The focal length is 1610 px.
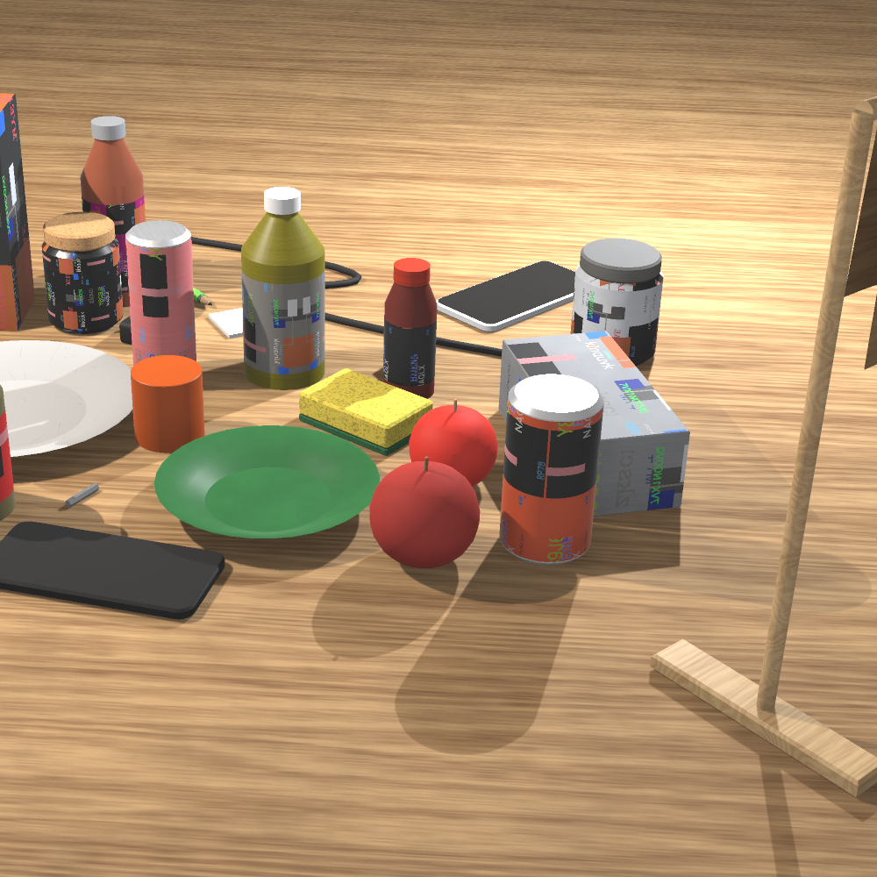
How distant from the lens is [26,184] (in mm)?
1773

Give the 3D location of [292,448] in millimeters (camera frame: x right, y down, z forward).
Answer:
(-113, 8, 1248)

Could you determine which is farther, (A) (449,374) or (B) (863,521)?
(A) (449,374)

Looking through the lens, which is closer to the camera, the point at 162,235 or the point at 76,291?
the point at 162,235

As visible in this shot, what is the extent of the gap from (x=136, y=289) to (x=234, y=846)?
56.9 cm

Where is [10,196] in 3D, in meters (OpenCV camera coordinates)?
(-0.374, -0.211, 1.402)

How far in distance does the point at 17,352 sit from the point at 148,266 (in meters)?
0.16

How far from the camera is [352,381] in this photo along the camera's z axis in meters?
1.32

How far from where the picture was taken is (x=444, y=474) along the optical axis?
1106 mm

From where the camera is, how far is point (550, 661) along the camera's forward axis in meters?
1.04

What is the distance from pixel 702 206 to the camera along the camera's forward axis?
178.5cm

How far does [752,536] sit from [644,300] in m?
0.28

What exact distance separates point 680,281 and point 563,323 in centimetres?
16.3

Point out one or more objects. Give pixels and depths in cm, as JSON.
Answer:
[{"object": "phone", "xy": [107, 569], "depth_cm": 109.9}]

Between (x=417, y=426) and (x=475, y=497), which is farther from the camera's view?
(x=417, y=426)

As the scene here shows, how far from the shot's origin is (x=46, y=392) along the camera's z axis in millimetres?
1334

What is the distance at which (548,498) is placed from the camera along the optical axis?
110.7 centimetres

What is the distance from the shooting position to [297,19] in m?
2.43
